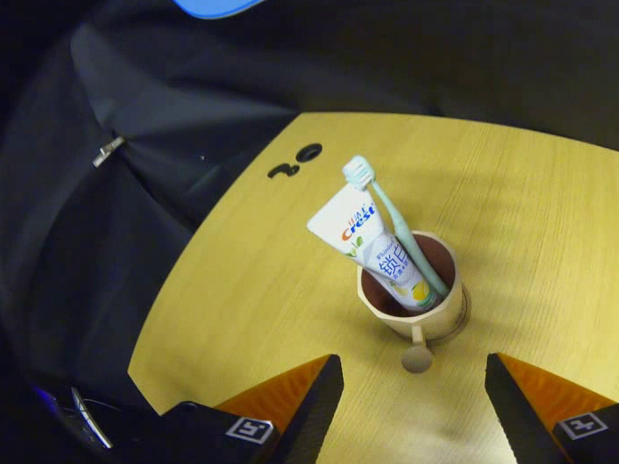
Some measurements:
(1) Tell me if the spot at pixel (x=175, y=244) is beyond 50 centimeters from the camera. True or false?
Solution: true
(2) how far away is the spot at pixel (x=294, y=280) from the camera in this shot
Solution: 37.7 centimeters
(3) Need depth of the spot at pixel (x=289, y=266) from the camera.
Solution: 39.4 centimeters
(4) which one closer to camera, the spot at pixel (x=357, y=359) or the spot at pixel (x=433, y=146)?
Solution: the spot at pixel (x=357, y=359)
